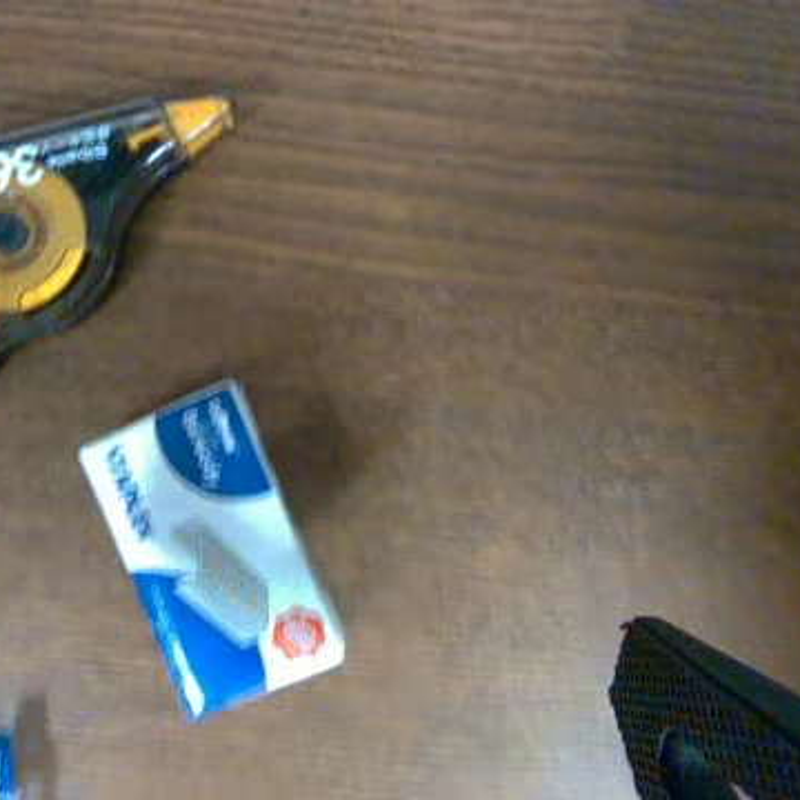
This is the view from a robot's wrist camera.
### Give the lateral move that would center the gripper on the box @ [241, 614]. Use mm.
8 to the left

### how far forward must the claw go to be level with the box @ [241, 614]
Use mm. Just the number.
25

